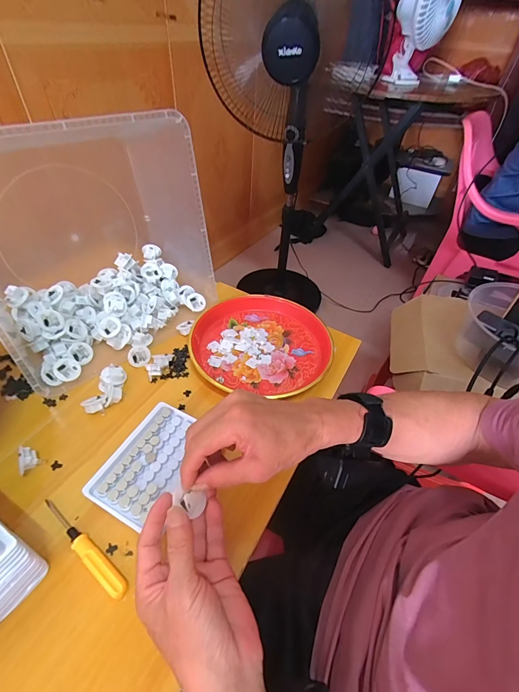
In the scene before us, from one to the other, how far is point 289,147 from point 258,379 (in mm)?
686

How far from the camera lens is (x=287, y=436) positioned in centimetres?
28.5

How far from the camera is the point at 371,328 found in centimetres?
128.4

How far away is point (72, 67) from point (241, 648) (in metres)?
0.92

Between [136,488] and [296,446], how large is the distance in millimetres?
184

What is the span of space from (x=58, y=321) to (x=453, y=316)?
0.73m

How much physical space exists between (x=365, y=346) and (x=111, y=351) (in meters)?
0.96

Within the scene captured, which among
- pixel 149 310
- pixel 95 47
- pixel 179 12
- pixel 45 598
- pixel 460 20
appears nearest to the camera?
pixel 45 598

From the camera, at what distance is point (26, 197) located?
431 millimetres

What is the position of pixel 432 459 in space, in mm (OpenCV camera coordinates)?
(197, 129, 371)

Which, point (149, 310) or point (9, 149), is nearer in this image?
point (9, 149)

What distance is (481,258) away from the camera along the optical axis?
1.07 metres

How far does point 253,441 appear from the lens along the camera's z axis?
0.891ft

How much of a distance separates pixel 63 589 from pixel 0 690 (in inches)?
2.68

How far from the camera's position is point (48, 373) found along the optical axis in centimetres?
42.8

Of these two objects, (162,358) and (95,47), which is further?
(95,47)

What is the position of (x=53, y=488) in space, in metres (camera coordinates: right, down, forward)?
(-0.228, 0.158, 0.362)

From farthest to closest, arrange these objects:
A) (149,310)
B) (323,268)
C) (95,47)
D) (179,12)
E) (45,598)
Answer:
(323,268) > (179,12) > (95,47) > (149,310) > (45,598)

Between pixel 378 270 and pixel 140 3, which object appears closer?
pixel 140 3

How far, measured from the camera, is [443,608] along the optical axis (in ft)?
0.84

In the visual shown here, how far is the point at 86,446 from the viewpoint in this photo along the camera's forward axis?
403 millimetres

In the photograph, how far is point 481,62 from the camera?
1.20 m

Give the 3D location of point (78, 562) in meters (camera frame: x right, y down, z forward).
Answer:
(-0.173, 0.207, 0.313)
